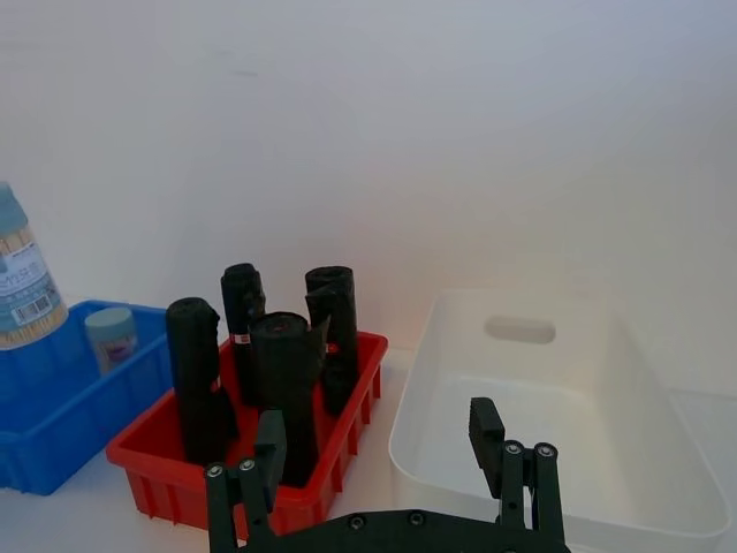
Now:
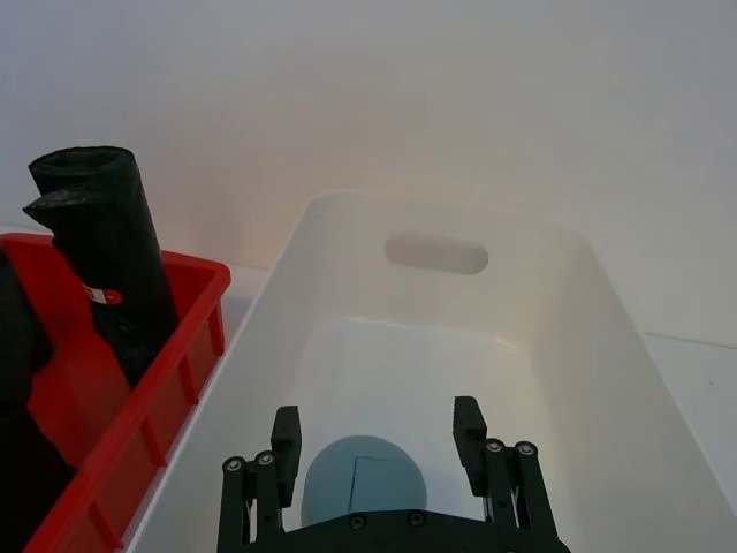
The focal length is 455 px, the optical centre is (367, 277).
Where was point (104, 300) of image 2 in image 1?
[327, 350]
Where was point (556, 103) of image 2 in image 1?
[591, 231]
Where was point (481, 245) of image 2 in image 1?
[551, 323]
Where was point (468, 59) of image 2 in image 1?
[530, 209]
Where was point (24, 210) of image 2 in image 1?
[305, 298]
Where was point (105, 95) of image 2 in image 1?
[306, 239]
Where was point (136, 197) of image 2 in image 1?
[352, 292]
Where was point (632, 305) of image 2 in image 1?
[677, 370]
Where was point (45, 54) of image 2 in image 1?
[276, 219]
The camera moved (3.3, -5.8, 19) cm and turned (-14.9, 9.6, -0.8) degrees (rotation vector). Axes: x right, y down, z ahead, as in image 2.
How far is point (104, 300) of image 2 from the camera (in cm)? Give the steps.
Match in image 1: (327, 350)
Lens distortion: small
Without the rotation = (327, 350) rotated by (14.9, -9.6, 0.8) degrees = (248, 230)
Disparity in x = 248 − 104 = 144 px
Pixels from centre = 248 − 367 = -119 px
Depth = (focal length × move right − pixels from centre × move ahead) ÷ disparity = (455 × 3.3 − (-119) × 19) ÷ 144 = (1501.5 − (-2261)) ÷ 144 = 3762.5 ÷ 144 = 26.1 cm
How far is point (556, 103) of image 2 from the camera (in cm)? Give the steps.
Match in image 1: (591, 231)
Lens distortion: small
Without the rotation = (591, 231) rotated by (14.9, -9.6, 0.8) degrees = (514, 115)
Disparity in x = 514 − 556 = -42 px
Pixels from centre = 514 − 367 = 147 px
Depth = (focal length × move right − pixels from centre × move ahead) ÷ disparity = (455 × 3.3 − 147 × 19) ÷ (-42) = (1501.5 − 2793) ÷ (-42) = -1291.5 ÷ (-42) = 30.8 cm
